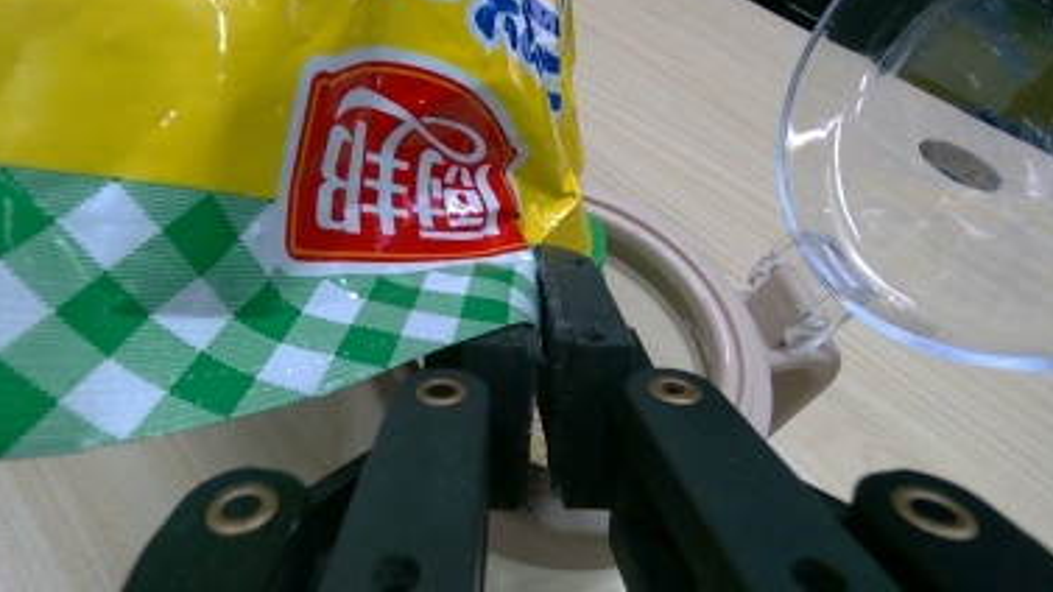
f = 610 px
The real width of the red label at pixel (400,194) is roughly 3.2cm.
